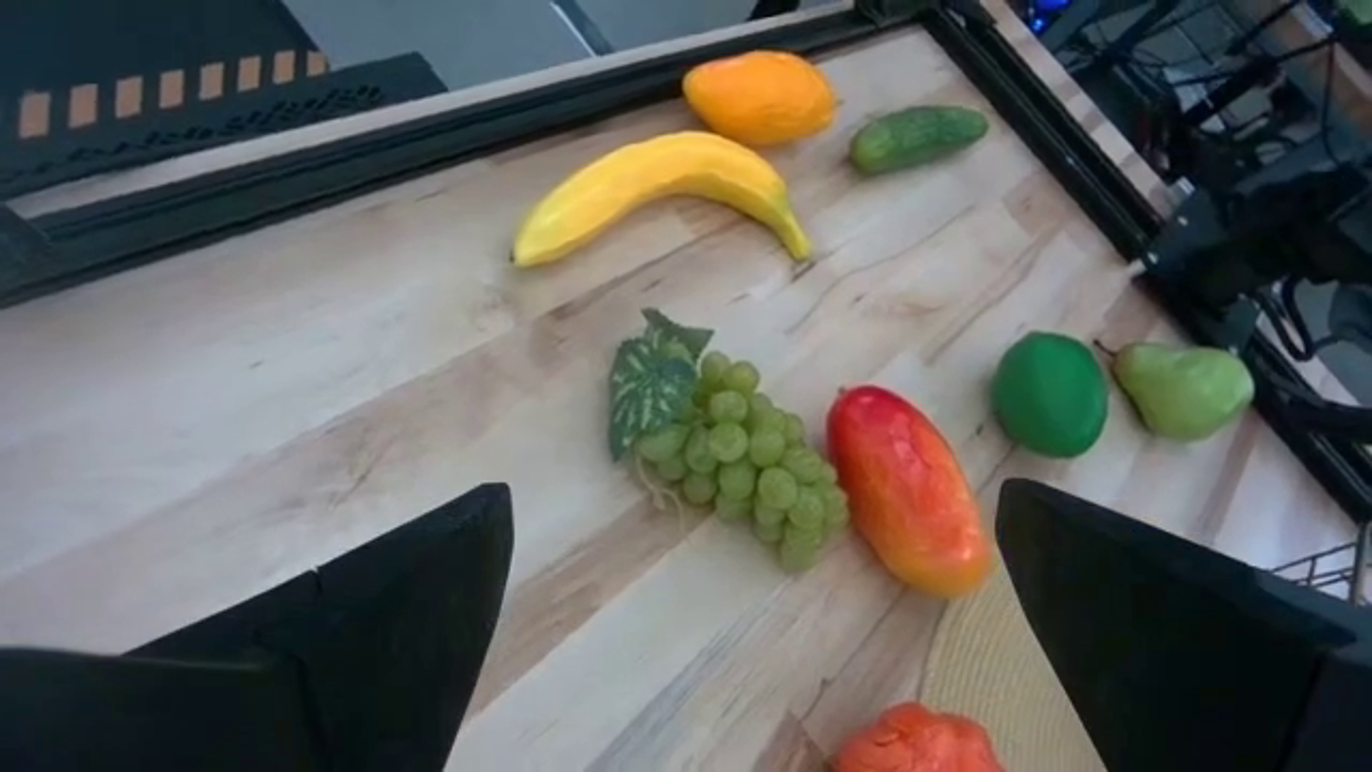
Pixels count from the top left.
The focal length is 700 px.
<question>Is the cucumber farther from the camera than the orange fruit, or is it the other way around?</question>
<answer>The cucumber.</answer>
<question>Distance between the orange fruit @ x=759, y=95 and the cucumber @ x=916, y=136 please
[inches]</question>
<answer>5.9 inches.</answer>
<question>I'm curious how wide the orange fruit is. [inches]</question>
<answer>2.2 inches.</answer>
